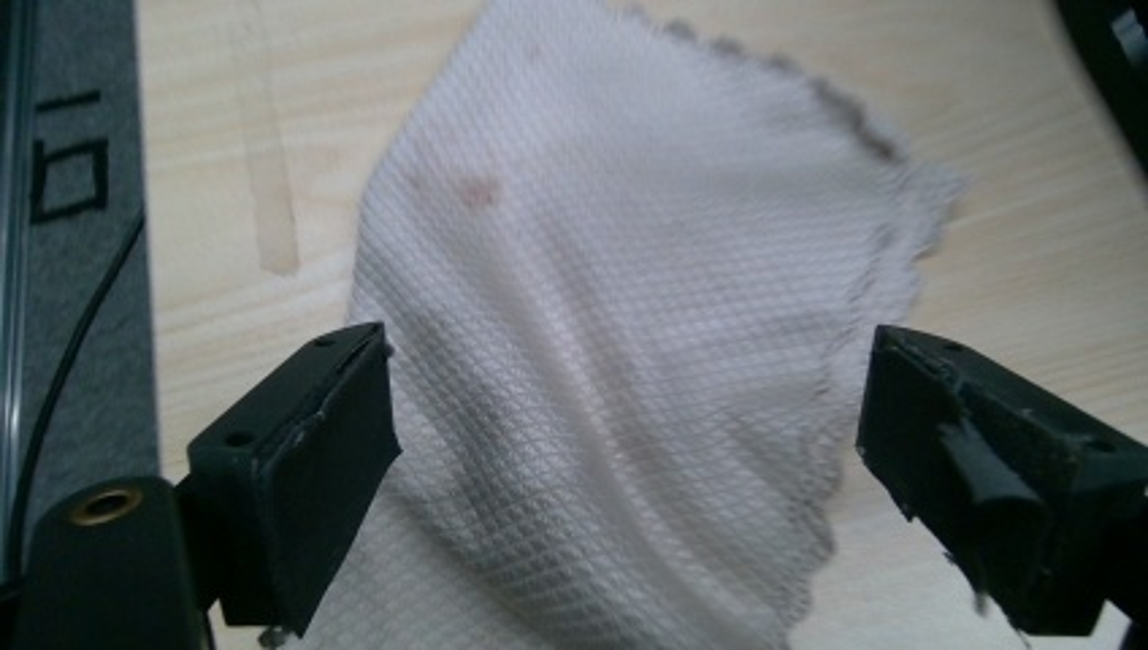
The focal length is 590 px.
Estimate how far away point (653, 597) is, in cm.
11.5
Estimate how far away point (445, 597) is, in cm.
12.1
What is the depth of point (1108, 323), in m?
0.13
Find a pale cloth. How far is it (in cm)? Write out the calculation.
Location: (610, 337)
Opposite edges: (353, 294), (839, 461)
Size in pixels = √((839 − 353)² + (461 − 294)²) = 514 px
Real size ≈ 11.5 cm
Depth = focal length × real size ÷ size in pixels = 590 × 11.5 ÷ 514 = 13.2 cm
